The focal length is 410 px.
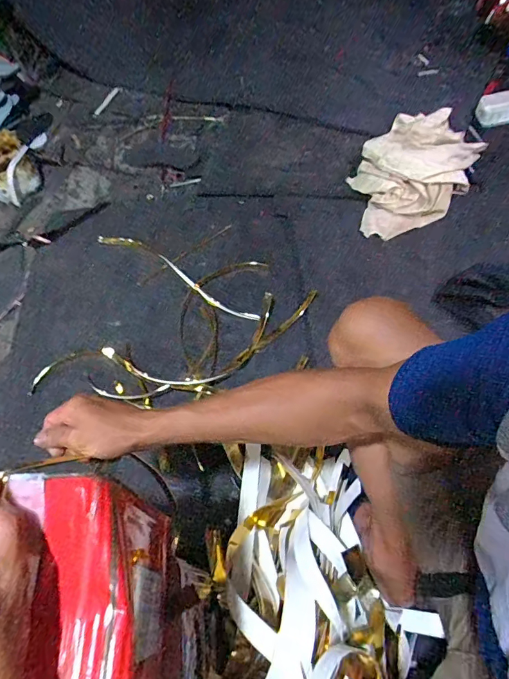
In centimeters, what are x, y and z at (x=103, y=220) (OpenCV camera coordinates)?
(-39.5, -30.9, 108.1)

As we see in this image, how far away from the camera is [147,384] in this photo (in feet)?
2.703

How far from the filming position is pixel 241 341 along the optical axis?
2.862 feet

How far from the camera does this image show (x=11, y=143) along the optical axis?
1255 millimetres

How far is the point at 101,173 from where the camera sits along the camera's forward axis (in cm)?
119.0

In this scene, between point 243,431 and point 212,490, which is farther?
point 212,490

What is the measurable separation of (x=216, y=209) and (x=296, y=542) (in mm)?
753

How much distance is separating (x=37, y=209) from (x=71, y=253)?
21.9 cm

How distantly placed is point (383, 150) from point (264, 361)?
1.824ft

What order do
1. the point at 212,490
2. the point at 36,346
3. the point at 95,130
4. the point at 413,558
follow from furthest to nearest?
the point at 95,130 → the point at 36,346 → the point at 212,490 → the point at 413,558

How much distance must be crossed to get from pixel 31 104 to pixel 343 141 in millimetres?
1081

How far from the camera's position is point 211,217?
101.7 centimetres

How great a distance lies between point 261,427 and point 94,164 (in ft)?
3.636

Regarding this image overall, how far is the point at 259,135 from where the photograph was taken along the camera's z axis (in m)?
1.109

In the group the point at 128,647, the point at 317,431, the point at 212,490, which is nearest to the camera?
the point at 128,647

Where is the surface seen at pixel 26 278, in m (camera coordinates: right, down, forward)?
(-0.564, -0.150, 1.021)

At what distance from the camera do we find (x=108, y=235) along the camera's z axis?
3.468 ft

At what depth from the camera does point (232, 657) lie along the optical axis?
22.59 inches

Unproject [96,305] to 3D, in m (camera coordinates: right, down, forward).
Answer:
(-0.364, -0.078, 0.953)

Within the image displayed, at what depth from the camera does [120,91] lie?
1352mm

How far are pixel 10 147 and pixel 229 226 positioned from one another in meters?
0.794

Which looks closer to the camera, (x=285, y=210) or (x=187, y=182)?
(x=285, y=210)

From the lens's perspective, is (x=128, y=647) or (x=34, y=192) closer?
(x=128, y=647)
